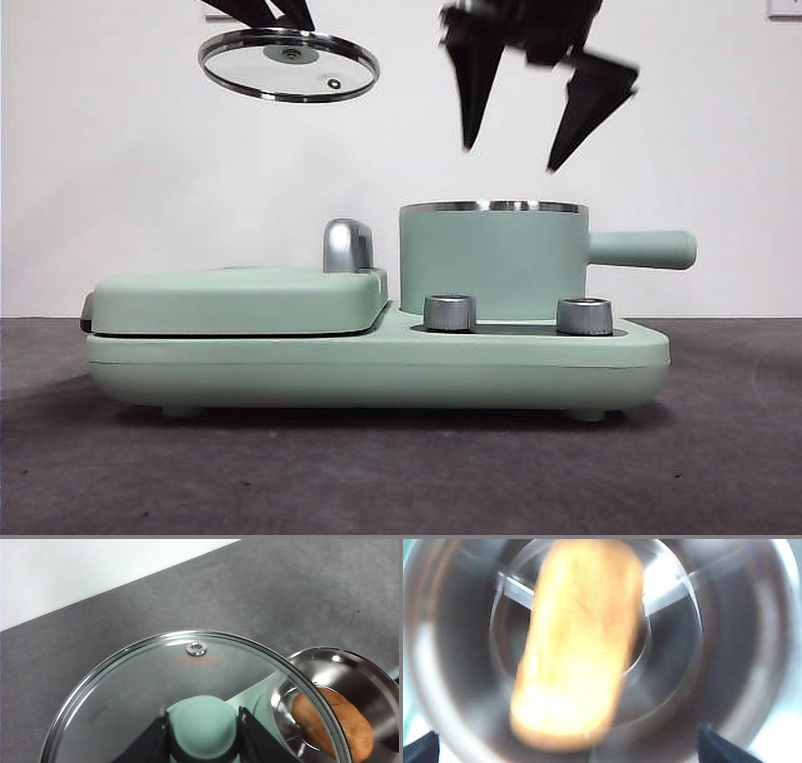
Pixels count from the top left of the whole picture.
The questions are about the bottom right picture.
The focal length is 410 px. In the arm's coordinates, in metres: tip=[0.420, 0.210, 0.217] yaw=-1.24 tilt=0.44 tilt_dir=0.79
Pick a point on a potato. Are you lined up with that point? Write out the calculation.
Potato: at (578, 640)
Spot straight below the gripper: (594, 718)
Error right in the image: about -0.006 m
Error up in the image: about 0.032 m
Image right, in the arm's axes = (cos(yaw), sin(yaw)) = (cos(-1.24), sin(-1.24)) = (0.325, -0.946)
Image up, in the arm's axes = (-sin(yaw), cos(yaw)) = (0.946, 0.325)
Move = error right * image right + error up * image up = -0.006 * (0.325, -0.946) + 0.032 * (0.946, 0.325) = (0.028, 0.016) m
New position = tip + move = (0.420, 0.210) + (0.028, 0.016) = (0.448, 0.226) m
Distance to move = sqrt(0.028^2 + 0.016^2) = 0.032 m
Lined up (within 0.02 m)? 0.032 >= 0.02, so no
